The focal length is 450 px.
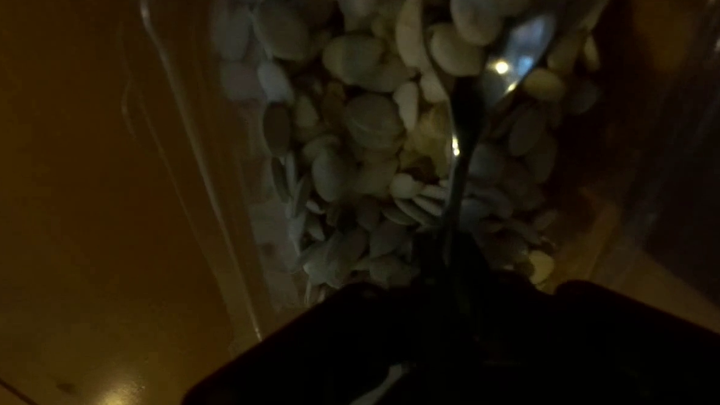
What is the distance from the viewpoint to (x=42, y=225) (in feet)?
0.61

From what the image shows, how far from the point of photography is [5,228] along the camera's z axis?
18.4 centimetres

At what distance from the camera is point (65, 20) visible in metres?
0.14

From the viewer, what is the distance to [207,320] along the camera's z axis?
24.6cm

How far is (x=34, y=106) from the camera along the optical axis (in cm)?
15.3

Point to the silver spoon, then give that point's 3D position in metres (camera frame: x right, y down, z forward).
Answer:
[466,116], at (0.030, -0.024, 0.125)

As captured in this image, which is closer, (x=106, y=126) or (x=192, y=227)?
(x=106, y=126)

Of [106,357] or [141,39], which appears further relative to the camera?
[106,357]

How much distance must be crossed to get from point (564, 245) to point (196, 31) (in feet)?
0.52

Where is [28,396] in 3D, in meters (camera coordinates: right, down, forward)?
(-0.196, 0.115, 0.267)

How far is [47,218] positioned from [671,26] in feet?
0.76

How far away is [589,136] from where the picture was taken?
0.15 m

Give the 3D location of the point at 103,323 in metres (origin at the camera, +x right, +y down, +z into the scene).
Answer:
(-0.134, 0.063, 0.234)

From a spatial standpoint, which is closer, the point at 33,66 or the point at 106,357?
the point at 33,66

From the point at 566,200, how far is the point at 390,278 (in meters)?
0.07

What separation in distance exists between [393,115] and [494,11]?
40 millimetres

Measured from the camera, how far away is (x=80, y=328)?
233 millimetres

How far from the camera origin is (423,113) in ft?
0.44
